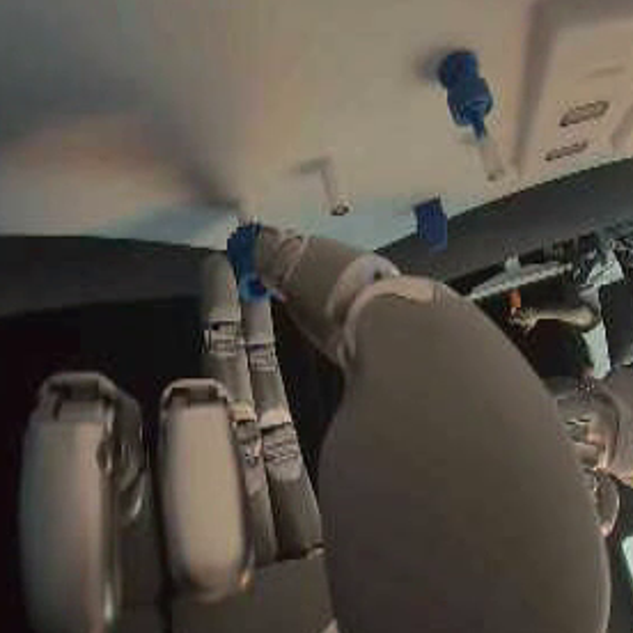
Say how much deeper the surface at (599, 278) sits than the surface at (361, 223).
A. 76.2 centimetres
B. 165.8 centimetres
A. 76.2 centimetres
Say how much deeper the surface at (388, 235) sits than the surface at (56, 276).
A. 10.8 centimetres
B. 5.3 centimetres
C. 7.6 centimetres
A. 10.8 centimetres
Say how much deeper the surface at (356, 170) sits than the surface at (308, 134).
A. 3.4 centimetres
B. 5.1 centimetres
A. 3.4 centimetres
Please report the distance between the lens and the surface at (402, 141).
A. 24.8 centimetres
B. 12.4 centimetres
B. 12.4 centimetres
If you measured straight from the surface at (356, 170) to the surface at (599, 278) with a ruler, what would you get?
A. 266.0 centimetres
B. 142.1 centimetres
C. 498.0 centimetres
B. 142.1 centimetres
Tell me the distance between the surface at (361, 223) and the surface at (56, 276).
A. 8.8 centimetres
B. 18.6 centimetres
B. 18.6 centimetres
what is distance between the surface at (308, 134) and the surface at (388, 235)
A. 21.4 centimetres
B. 14.9 centimetres
B. 14.9 centimetres
